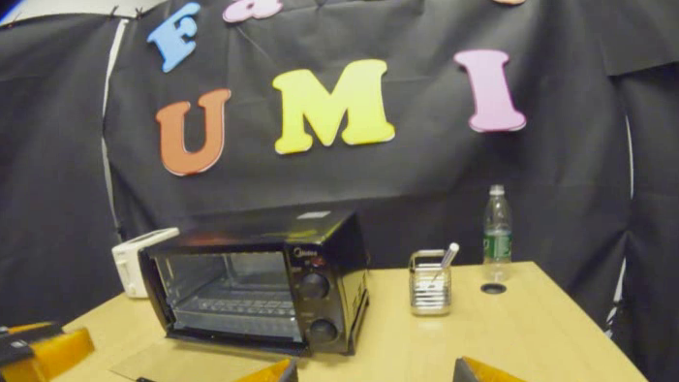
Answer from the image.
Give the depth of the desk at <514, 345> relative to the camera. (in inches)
13.2
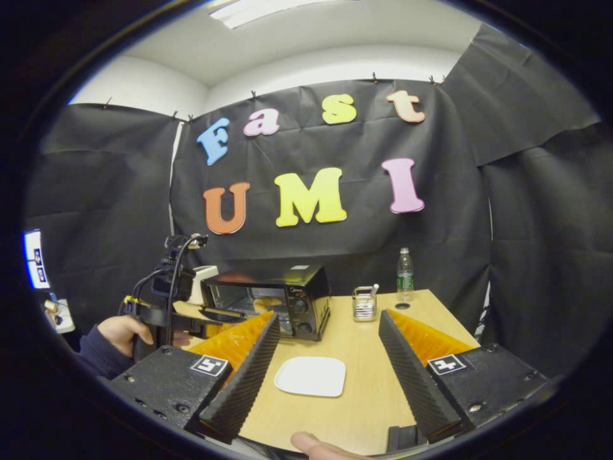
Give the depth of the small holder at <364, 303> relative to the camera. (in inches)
23.3
